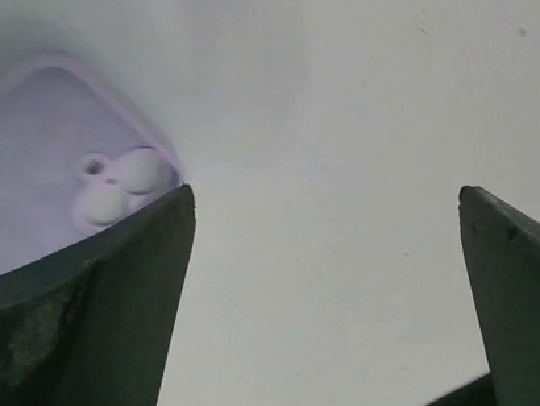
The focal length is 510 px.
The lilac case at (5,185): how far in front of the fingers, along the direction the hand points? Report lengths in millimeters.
17 mm.
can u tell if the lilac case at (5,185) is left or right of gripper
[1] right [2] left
2
